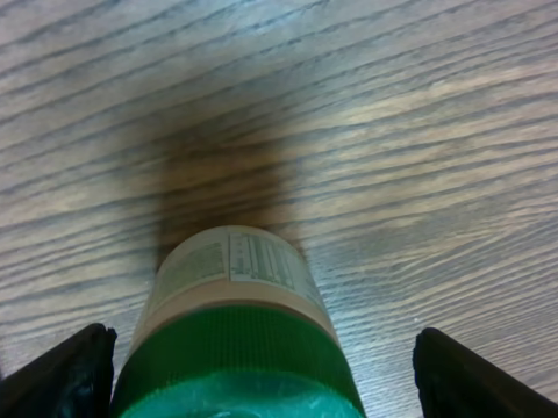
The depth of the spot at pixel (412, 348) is 18.7 centimeters.
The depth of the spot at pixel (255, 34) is 13.5 centimeters.
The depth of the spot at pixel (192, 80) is 13.7 centimeters.
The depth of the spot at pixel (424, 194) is 16.2 centimeters.
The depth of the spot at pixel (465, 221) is 16.8 centimeters.
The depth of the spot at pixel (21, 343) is 16.1 centimeters.
